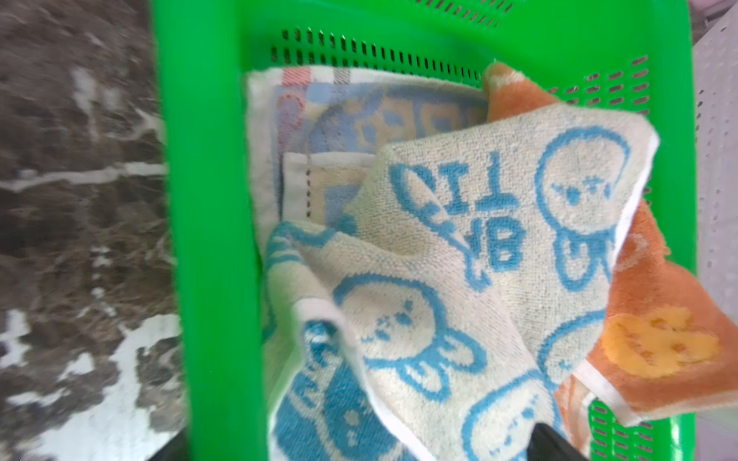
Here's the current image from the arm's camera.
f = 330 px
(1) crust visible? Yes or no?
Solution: no
(2) Where in the image can you see an orange towel? Answer null if you can't see it.
Solution: column 663, row 347
(3) Point to the cream towel, then give the depth in inches. Answer null if you can't see it.
Solution: column 493, row 243, 6 inches
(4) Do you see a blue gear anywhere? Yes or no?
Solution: no
(5) how far point column 574, row 282 from point column 659, row 291
Answer in inches. Roughly is fine.
Solution: 3 inches
(6) Which is more close to camera, point column 84, row 123 or point column 603, row 378?
Solution: point column 84, row 123
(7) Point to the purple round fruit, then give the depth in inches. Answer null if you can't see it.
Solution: null
(8) Point to a pale towel, then give the depth in inches. Answer null if you can't see it.
Solution: column 365, row 115, 7 inches
